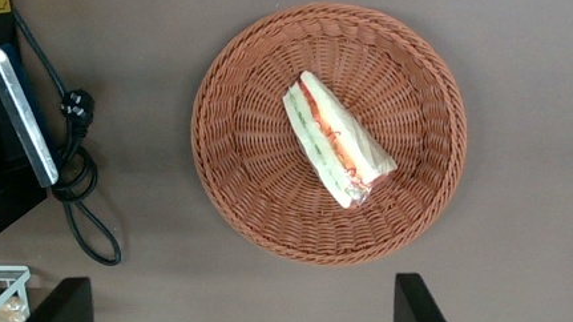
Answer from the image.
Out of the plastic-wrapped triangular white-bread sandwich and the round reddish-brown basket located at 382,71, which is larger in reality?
the round reddish-brown basket
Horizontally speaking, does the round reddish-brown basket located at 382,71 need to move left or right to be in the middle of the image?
left
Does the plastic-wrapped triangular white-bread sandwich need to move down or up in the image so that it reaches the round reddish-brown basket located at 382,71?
up
